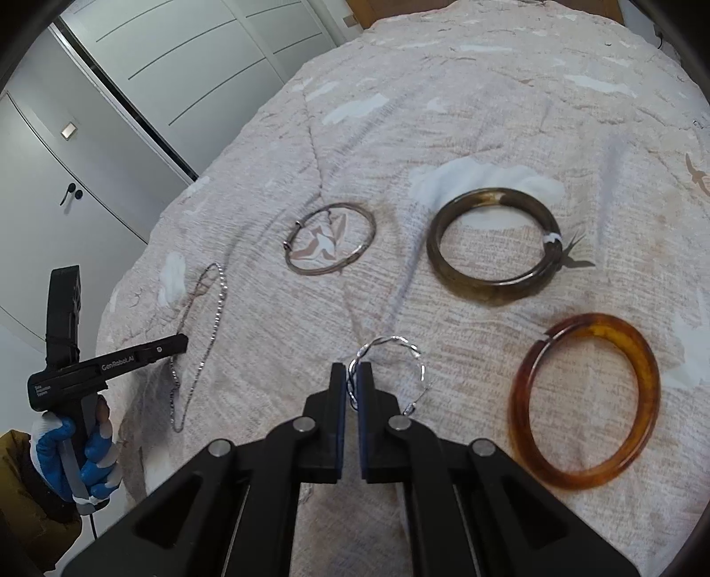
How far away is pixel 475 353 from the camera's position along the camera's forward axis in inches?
4.26

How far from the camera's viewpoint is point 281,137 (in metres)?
0.375

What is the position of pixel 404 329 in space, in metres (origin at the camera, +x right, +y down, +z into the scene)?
(0.026, 0.014, 0.131)

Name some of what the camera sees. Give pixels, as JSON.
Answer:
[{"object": "dark olive bangle", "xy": [495, 242]}, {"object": "twisted silver bangle", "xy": [402, 349]}, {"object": "thin wire bangle", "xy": [331, 239]}, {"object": "amber bangle", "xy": [586, 402]}]

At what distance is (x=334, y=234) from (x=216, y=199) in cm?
25.0

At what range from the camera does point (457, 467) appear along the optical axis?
0.200ft

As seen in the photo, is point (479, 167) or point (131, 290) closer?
point (479, 167)

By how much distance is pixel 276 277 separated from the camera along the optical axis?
0.191 m

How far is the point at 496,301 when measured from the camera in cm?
11.4

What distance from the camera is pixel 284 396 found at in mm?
151

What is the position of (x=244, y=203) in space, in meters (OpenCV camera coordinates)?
(-0.118, -0.106, 0.274)

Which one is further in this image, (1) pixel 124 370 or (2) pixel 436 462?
(1) pixel 124 370

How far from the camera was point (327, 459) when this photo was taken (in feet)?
0.219

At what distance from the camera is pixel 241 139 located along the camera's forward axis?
20.79 inches

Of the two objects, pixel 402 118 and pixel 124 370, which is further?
pixel 402 118

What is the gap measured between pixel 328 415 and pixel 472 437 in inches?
2.34

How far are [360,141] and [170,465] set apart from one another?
35.4 cm

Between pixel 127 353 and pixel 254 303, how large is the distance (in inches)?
4.47
